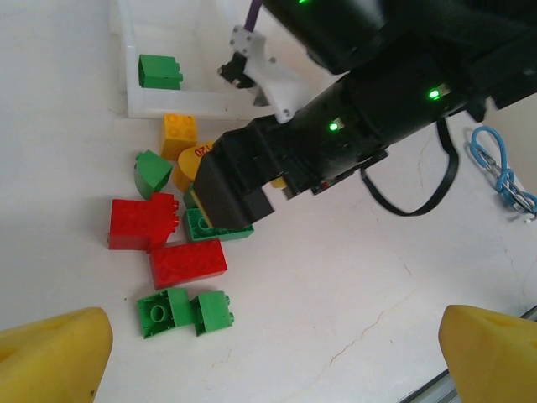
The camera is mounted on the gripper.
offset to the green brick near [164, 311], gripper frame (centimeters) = 8.6 left / 12.1 down / 12.9 forward
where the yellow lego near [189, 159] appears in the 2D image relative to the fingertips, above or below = above
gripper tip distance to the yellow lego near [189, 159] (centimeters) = 25.8
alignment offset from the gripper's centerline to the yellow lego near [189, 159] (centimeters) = 8.2 left / 3.3 down
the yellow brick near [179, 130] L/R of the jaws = left
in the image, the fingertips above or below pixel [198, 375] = above
